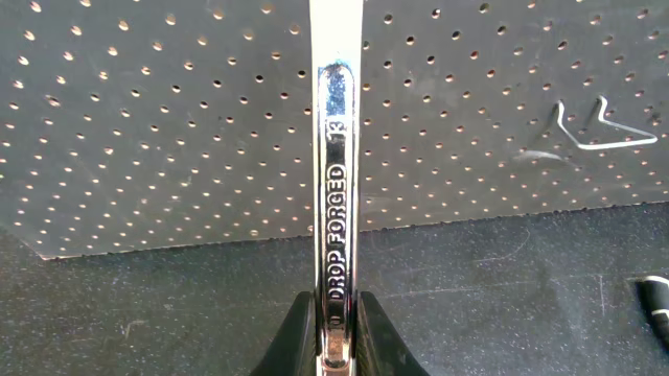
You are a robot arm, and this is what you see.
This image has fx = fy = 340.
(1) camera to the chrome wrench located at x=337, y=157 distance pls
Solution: 3.1in
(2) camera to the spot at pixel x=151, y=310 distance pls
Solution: 11.5in
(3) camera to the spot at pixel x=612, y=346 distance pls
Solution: 9.7in
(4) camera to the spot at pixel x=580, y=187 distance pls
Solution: 11.2in
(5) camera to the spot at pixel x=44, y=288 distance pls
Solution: 12.2in
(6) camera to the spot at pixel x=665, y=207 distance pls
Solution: 11.8in
